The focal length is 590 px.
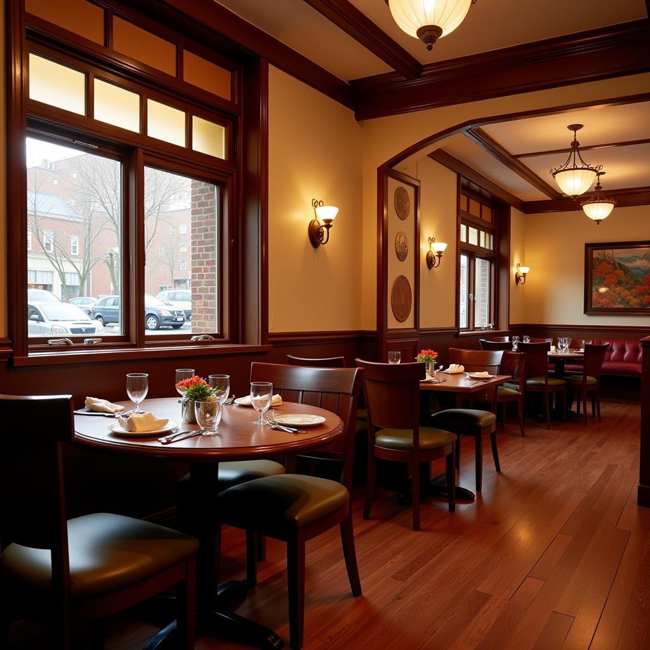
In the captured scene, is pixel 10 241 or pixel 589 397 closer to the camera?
pixel 10 241

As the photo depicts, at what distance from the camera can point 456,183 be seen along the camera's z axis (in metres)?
7.26

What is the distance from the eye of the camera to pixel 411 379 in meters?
3.29

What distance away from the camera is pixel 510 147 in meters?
6.86

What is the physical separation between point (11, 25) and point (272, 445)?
230 cm

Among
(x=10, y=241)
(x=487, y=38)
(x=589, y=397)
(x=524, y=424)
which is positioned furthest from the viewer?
(x=589, y=397)

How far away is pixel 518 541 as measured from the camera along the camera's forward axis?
10.5 feet

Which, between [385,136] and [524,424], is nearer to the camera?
[385,136]

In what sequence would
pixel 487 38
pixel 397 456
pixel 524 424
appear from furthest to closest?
pixel 524 424 > pixel 487 38 > pixel 397 456

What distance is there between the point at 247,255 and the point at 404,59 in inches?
76.6

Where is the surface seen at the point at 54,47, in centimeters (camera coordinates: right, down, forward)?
(-137, -141, 299)

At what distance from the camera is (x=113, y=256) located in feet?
11.1

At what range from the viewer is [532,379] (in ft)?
22.5

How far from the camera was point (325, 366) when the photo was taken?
3814mm

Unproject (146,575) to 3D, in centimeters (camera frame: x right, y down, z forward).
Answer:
(-52, 73, 171)

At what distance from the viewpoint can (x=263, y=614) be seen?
7.81 ft

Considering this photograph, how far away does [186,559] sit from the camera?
1.85 meters

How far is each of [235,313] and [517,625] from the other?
263 centimetres

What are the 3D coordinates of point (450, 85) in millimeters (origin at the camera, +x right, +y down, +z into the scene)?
(1001, -1913, 4699)

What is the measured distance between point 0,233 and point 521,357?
4.83 metres

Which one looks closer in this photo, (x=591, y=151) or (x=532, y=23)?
(x=532, y=23)

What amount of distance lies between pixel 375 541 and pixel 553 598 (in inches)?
38.0

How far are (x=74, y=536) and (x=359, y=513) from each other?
6.93 ft
